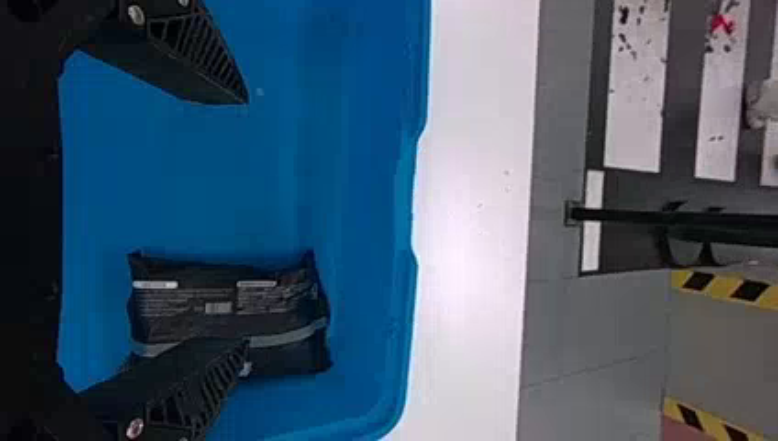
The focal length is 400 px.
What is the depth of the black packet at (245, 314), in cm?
25.2
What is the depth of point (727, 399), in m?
1.726
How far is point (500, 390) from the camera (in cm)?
40.2
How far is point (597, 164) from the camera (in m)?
1.609
